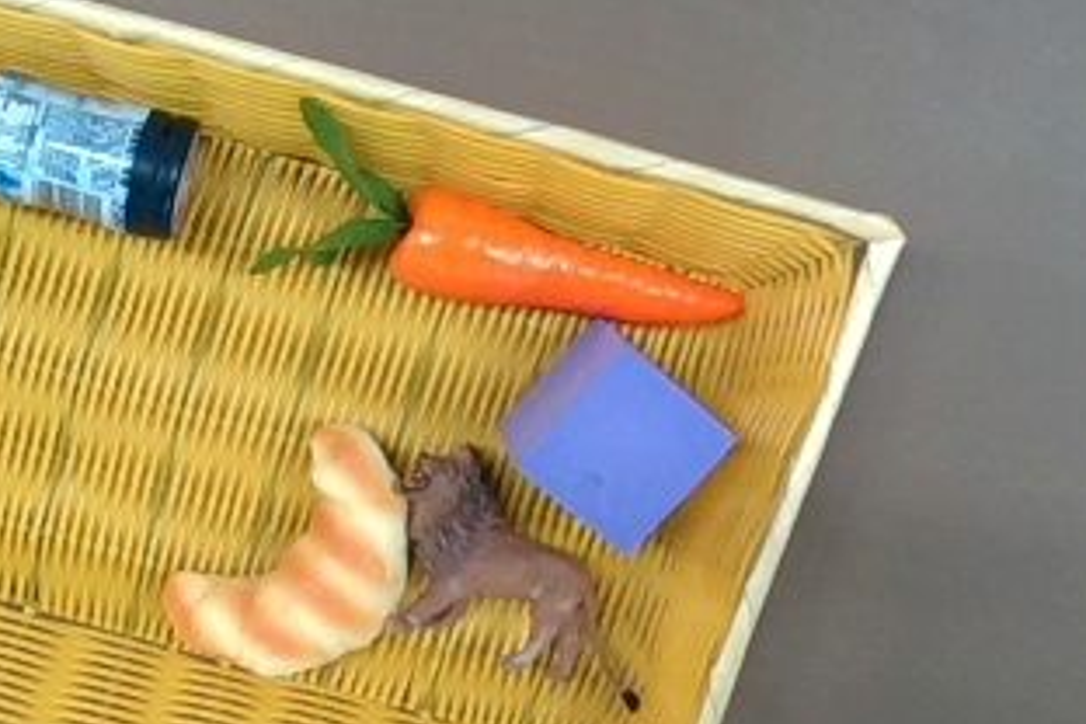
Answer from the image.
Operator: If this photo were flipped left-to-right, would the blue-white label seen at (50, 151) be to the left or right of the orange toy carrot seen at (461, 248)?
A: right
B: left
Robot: A
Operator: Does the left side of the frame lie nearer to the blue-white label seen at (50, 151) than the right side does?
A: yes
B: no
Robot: A
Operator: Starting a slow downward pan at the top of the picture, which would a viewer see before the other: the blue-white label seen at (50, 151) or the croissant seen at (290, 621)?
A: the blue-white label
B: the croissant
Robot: A
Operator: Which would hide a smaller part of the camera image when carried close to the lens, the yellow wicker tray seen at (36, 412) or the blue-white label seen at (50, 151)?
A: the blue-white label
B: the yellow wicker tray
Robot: A
